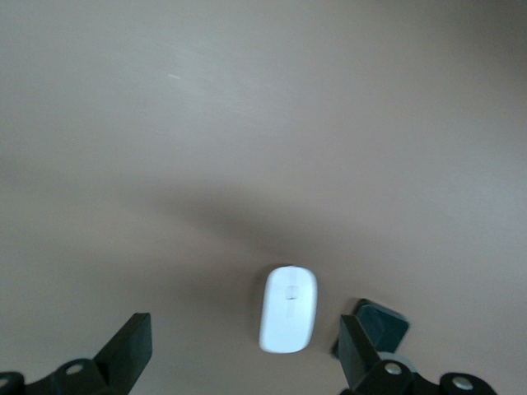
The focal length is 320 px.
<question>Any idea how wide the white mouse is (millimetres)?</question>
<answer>In reality, the white mouse is 64 millimetres wide.</answer>
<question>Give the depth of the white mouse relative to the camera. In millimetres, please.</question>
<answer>The depth of the white mouse is 374 millimetres.</answer>
